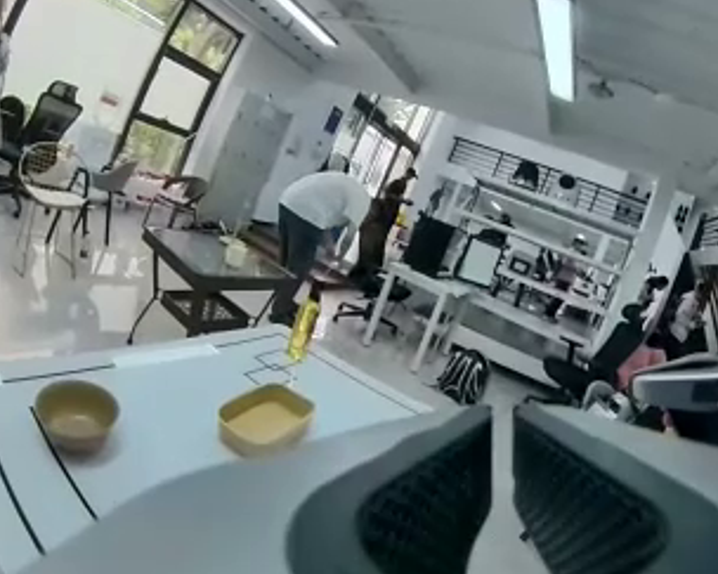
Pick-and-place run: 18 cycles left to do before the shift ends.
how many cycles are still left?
18 cycles
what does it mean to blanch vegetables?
boil briefly, then cool in ice water
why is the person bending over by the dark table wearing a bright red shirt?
The shirt on the person bending over is white or pale, not red.
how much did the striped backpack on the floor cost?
Can't tell the backpack's price from a photo.
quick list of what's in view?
two tan bowls, yellow bottle, tables, chairs, shelves, backpack, people, gripper
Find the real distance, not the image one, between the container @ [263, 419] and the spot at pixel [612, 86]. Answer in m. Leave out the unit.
3.28
